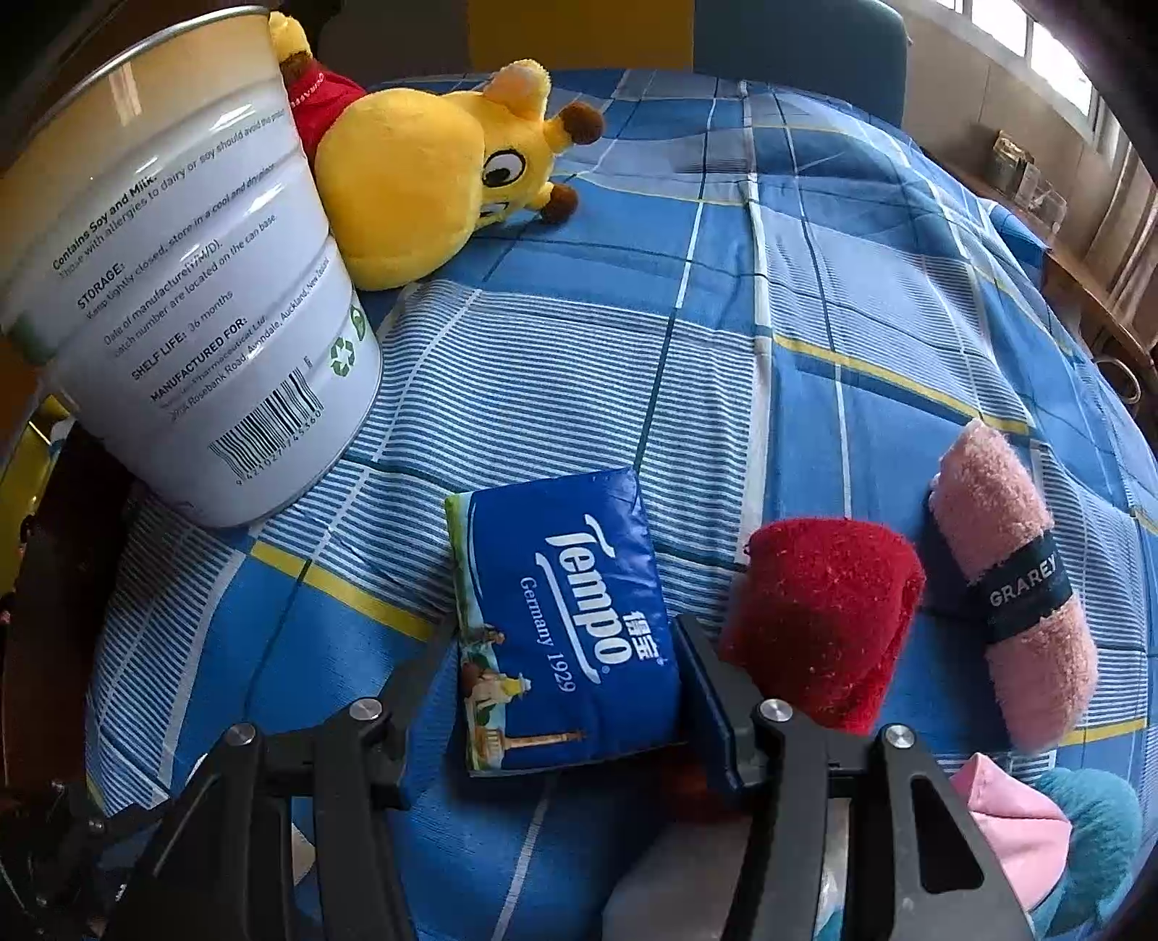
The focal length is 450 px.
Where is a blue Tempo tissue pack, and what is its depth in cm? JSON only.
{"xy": [557, 579], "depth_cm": 9.8}
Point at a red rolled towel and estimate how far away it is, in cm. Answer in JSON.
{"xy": [825, 615], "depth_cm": 7.9}
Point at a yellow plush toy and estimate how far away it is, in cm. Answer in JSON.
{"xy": [420, 181], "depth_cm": 13.5}
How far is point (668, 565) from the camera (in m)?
0.13
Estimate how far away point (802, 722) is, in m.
0.07
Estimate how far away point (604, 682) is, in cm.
8.9
